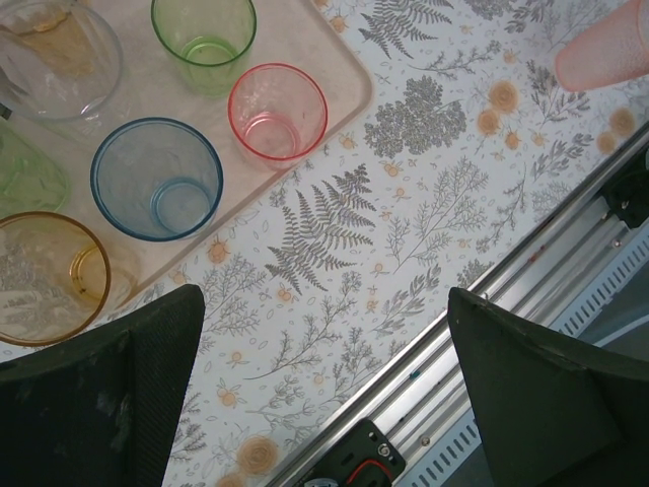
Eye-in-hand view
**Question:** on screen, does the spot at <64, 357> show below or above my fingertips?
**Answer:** The spot at <64, 357> appears below the fingertips in the image.

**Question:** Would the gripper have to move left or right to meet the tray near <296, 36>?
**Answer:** The answer is left.

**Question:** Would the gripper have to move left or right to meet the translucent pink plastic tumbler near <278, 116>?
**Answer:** The answer is left.

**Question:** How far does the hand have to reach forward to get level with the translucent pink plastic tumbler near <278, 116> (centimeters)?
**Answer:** 28.0 centimeters forward.

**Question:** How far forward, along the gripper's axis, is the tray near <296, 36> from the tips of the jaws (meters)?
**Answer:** About 0.370 meters along the axis.

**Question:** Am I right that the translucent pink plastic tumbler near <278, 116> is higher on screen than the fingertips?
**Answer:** Yes.

